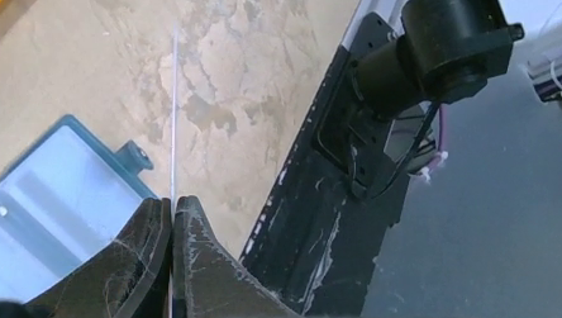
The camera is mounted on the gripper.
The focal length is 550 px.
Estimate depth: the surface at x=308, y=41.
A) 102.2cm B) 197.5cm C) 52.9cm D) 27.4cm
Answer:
C)
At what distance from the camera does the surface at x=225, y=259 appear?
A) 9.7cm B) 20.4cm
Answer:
A)
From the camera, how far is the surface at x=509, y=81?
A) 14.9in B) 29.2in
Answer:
B)
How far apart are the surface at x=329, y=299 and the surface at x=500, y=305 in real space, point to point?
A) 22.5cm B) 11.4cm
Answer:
A)
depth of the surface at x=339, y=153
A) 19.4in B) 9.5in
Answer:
A)
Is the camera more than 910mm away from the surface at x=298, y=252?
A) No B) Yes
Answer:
A)
